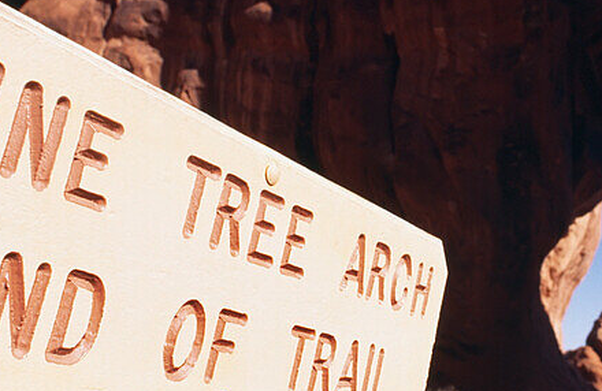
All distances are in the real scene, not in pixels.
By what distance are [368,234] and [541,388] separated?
37.2 ft

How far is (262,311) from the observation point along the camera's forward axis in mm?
1242

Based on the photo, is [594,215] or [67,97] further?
[594,215]

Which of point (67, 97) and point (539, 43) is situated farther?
point (539, 43)

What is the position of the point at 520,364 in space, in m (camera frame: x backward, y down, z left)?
(-11.47, 2.74, -3.58)

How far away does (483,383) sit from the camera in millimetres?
11388

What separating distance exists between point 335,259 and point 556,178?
11066 mm

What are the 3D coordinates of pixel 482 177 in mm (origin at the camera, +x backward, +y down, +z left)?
(-11580, -300, -2976)

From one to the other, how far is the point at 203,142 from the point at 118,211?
7.5 inches

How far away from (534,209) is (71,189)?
37.1 ft

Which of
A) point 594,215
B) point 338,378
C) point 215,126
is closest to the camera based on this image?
point 215,126

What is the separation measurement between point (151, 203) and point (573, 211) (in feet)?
41.6

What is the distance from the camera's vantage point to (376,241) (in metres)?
1.51

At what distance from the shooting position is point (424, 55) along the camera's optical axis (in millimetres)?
12125

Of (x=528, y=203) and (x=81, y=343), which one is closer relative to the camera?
(x=81, y=343)

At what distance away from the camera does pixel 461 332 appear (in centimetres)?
1171

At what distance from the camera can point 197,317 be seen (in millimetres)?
1143

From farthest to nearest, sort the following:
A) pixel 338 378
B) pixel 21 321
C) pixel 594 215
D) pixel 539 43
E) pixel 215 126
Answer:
pixel 594 215 → pixel 539 43 → pixel 338 378 → pixel 215 126 → pixel 21 321

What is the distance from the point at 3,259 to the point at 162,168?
245mm

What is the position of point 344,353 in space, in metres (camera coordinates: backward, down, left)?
(-1.42, 0.31, -0.09)

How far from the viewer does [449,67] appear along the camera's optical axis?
1182cm

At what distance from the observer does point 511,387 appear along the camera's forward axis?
11311 millimetres

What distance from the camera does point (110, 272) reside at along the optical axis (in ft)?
3.36
